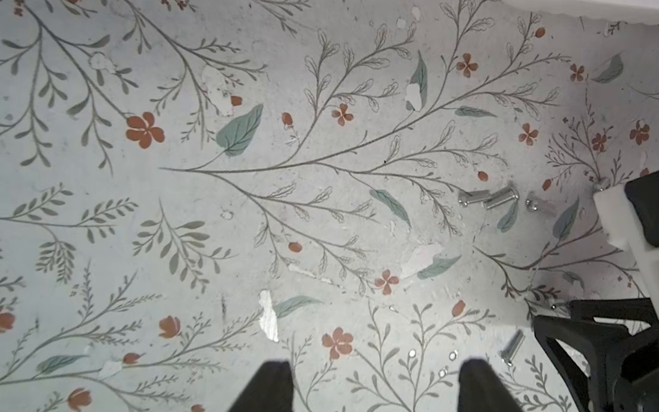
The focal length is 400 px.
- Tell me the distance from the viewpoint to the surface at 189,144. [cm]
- Somewhere near 23.3 cm.
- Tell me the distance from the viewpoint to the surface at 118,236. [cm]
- Somewhere near 23.7 cm.
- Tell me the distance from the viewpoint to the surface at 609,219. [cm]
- Somewhere near 20.4 cm.
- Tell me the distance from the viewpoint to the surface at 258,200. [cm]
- Somewhere near 24.2 cm.
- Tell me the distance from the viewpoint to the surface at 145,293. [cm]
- Somewhere near 24.4 cm.
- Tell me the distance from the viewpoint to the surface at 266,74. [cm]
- Somewhere near 23.0 cm.
